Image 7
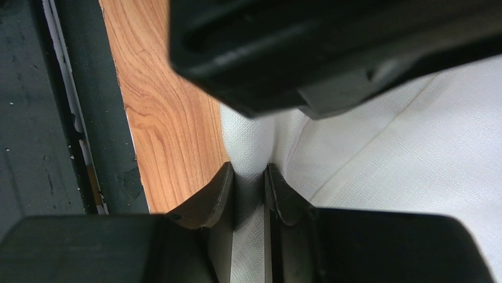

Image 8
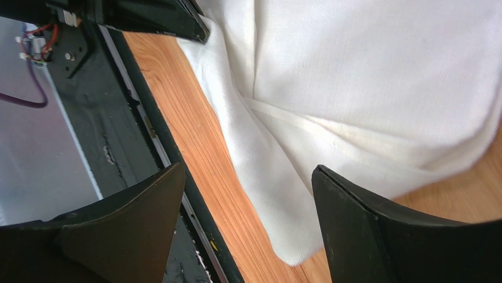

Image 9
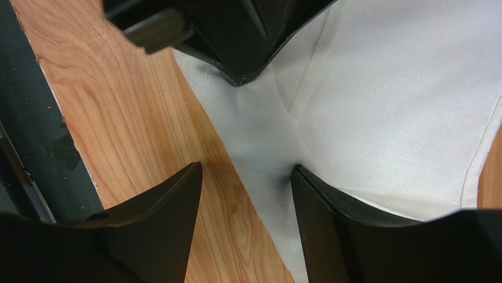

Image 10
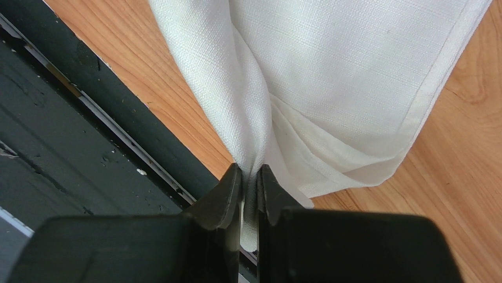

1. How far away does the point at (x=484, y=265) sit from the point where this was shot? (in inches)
Approximately 7.9 in
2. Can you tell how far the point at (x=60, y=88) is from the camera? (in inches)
Approximately 6.8 in
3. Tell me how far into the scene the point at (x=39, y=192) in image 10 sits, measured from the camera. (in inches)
Approximately 7.8 in
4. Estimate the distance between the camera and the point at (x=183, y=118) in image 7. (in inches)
Approximately 6.1 in
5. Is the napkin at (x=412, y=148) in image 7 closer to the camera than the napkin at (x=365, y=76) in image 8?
Yes
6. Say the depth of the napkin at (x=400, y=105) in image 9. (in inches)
Approximately 6.8 in
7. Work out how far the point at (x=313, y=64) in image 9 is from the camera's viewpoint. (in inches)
Approximately 6.1 in
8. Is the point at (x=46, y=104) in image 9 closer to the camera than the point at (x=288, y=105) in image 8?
Yes
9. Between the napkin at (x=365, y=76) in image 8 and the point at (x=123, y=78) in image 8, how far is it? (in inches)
Approximately 10.9 in
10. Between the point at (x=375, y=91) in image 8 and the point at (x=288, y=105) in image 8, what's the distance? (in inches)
Approximately 2.6 in
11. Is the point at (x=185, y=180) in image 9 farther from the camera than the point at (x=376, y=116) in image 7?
No
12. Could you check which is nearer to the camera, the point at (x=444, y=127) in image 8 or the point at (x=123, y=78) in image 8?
The point at (x=444, y=127) in image 8
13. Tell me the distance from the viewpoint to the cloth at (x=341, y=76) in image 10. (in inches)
Approximately 6.0 in
